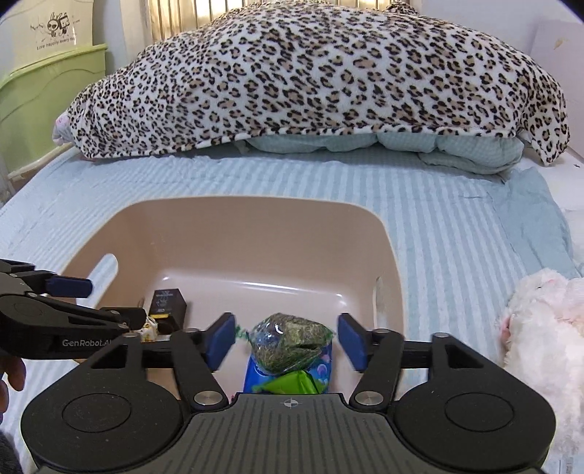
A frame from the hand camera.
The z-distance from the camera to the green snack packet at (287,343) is 21.3 cm.
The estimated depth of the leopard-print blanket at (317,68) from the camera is 43.2 cm.
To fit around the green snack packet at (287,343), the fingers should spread 5.7 cm.
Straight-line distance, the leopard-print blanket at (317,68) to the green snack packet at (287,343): 48.6 cm.
